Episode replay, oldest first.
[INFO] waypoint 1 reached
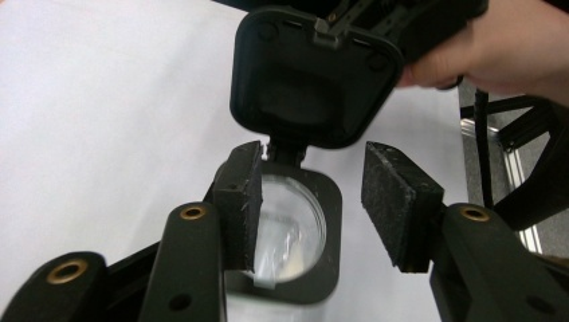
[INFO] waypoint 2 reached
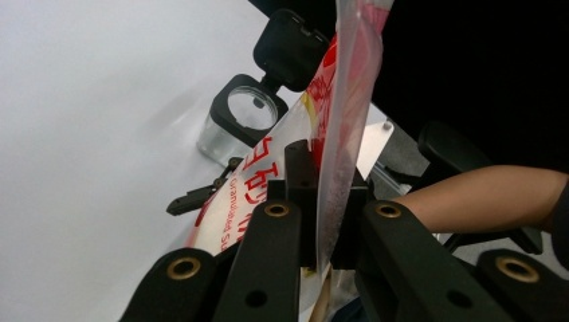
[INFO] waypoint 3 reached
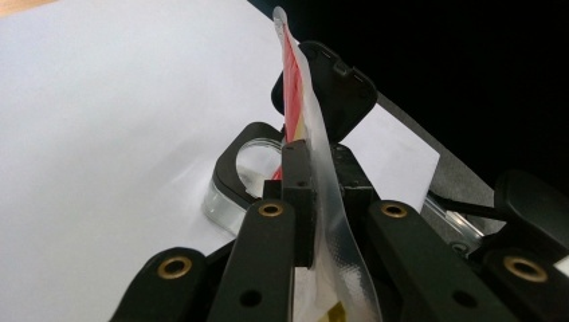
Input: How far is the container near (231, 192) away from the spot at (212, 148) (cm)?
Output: 11.5cm
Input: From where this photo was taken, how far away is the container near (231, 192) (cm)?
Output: 21.7cm
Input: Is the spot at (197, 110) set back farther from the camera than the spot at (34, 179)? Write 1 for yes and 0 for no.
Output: 1
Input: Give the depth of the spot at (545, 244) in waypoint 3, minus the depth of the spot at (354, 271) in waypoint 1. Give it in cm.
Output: 7.8cm
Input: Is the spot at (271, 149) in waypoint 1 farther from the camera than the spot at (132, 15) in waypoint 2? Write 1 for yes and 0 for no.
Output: 0
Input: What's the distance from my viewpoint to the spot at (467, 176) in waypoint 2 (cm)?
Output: 35.0cm
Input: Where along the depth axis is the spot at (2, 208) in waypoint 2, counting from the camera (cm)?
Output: 24.1cm
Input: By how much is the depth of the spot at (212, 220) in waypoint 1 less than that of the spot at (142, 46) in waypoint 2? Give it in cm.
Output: 30.8cm
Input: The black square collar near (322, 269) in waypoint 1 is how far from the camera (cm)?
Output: 14.6cm
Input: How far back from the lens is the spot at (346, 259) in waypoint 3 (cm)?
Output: 7.7cm
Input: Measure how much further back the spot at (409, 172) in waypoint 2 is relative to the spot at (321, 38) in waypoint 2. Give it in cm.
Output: 128.7cm
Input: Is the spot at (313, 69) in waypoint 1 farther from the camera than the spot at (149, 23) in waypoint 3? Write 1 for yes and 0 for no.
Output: 0
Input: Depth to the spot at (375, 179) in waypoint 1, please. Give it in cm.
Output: 9.9cm
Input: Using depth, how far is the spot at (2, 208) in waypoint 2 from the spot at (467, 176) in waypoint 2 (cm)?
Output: 47.0cm
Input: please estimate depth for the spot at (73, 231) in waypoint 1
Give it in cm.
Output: 20.6cm
